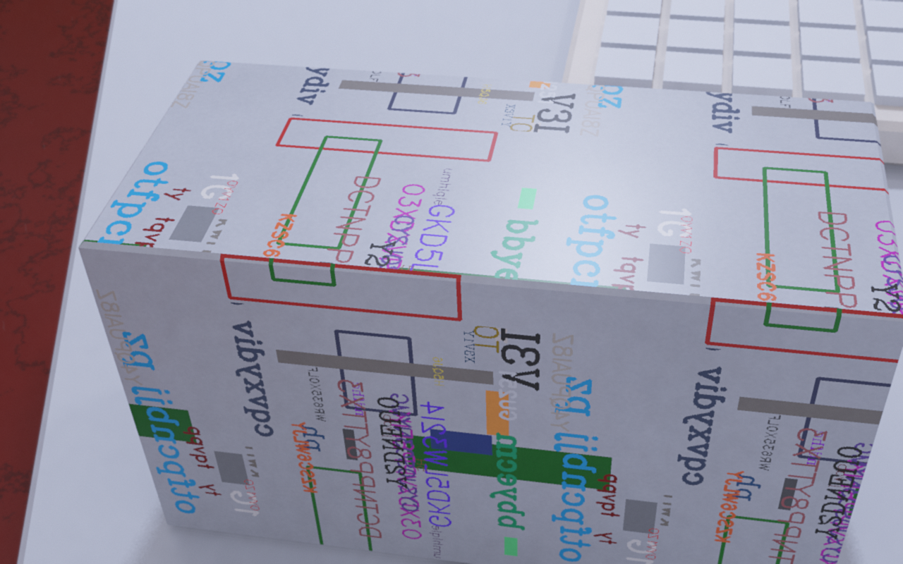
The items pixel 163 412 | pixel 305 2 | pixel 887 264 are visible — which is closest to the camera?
pixel 887 264

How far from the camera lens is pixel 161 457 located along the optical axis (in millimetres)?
222

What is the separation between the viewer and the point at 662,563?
216 millimetres

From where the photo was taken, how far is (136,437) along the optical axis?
25.6 cm

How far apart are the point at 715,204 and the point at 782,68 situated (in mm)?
154

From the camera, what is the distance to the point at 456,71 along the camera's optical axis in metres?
0.36

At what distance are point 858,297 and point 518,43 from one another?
223mm

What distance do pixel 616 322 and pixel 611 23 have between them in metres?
0.19

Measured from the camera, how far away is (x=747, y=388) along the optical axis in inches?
7.19

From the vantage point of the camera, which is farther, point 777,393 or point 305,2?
point 305,2

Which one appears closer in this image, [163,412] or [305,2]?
[163,412]

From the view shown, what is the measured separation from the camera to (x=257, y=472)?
0.720 feet

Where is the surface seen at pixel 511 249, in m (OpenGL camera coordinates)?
(0.009, 0.005, -0.183)

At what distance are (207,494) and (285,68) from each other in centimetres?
8.4

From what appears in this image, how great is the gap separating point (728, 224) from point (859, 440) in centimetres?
4.0

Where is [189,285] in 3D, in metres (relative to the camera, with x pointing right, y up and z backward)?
(-0.042, -0.001, -0.190)

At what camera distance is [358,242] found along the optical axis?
185 millimetres

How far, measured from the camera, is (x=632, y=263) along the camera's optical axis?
179 mm

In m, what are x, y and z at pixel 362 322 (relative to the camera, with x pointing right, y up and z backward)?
(-0.014, -0.007, -0.188)

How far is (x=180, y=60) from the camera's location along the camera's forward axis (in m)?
0.38

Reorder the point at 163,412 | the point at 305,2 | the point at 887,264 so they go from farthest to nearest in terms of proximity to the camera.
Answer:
the point at 305,2, the point at 163,412, the point at 887,264

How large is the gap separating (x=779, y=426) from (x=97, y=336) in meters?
0.17
